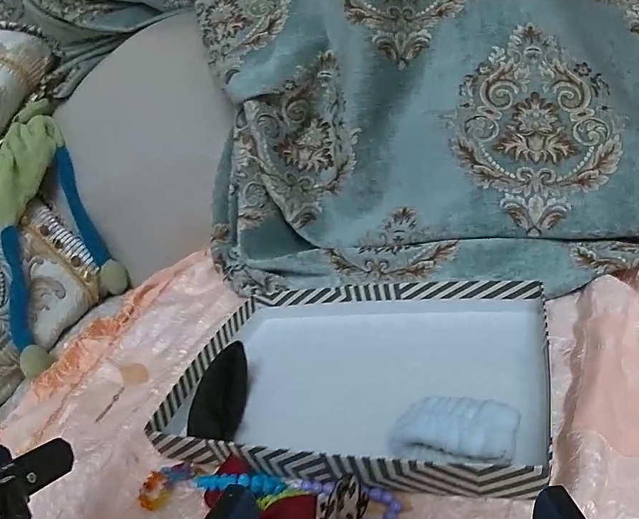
Find a black scrunchie. Give the pixel, then the depth in cm. Don't guess: give 'None' if it isn't shown.
Answer: (223, 395), 38.2 cm
Looking at this photo, what's the depth of the light-blue scrunchie? Report lengths in cm. Don't guess: give 'None' if it isn't shown.
Answer: 25.6
